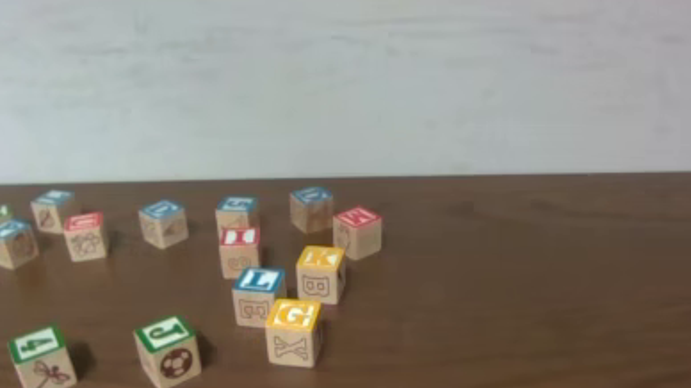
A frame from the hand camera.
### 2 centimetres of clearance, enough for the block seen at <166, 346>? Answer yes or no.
No

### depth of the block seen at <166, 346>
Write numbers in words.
Thirty-four centimetres

